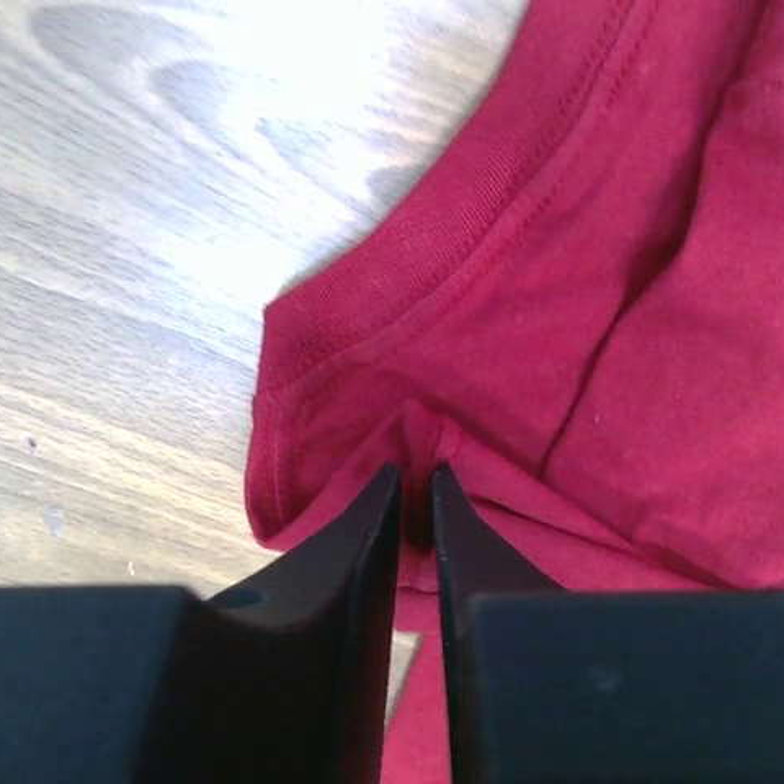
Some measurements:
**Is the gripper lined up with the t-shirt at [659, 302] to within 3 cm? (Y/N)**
N.

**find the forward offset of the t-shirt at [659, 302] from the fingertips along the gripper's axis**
~3.2 cm.

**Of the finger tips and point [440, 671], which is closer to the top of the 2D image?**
The finger tips.

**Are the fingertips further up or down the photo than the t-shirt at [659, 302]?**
Down.

